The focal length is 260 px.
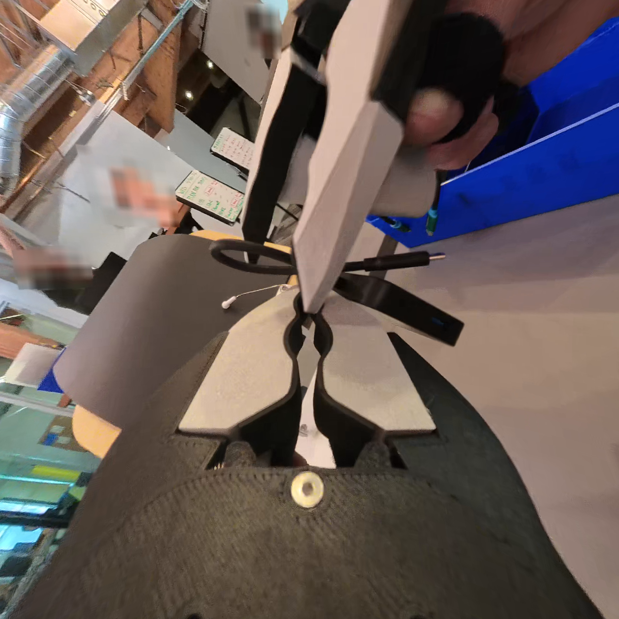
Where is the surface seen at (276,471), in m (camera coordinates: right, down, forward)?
(-0.007, 0.032, 0.052)

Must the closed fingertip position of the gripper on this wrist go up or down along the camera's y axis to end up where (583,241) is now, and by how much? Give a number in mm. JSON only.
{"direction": "up", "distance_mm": 56}

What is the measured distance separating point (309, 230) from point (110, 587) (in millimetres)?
88

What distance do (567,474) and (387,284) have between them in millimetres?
230

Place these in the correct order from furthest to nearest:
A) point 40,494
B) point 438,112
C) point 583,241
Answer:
1. point 40,494
2. point 583,241
3. point 438,112

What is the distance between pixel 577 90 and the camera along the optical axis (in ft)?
1.074

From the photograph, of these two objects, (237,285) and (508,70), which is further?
(237,285)

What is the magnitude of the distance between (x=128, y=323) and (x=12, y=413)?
5.824 meters

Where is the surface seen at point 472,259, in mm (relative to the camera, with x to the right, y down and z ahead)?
(216, -66, 344)

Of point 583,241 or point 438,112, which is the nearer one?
point 438,112

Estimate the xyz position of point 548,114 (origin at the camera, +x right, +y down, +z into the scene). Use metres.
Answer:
(0.324, -0.264, 0.351)

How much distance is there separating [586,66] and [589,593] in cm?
50.9

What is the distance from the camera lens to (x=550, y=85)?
1.095ft

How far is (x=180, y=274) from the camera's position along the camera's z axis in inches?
16.02

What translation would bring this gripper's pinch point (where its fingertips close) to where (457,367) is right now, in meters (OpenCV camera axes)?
(0.167, 0.076, 0.151)

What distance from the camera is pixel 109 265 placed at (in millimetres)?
1408

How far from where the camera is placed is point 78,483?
4.441 meters

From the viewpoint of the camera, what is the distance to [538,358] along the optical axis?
23.8cm

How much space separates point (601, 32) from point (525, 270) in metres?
0.269

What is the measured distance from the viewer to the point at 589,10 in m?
0.096

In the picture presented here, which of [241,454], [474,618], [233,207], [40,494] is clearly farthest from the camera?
[40,494]

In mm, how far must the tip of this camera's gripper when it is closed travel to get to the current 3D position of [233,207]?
1441

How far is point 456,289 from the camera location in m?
0.342

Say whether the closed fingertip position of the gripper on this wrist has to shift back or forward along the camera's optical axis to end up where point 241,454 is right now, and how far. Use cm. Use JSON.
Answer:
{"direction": "back", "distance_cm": 8.5}

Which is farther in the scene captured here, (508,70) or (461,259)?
(461,259)

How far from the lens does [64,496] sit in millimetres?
4179

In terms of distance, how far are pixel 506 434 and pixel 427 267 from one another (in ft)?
0.803
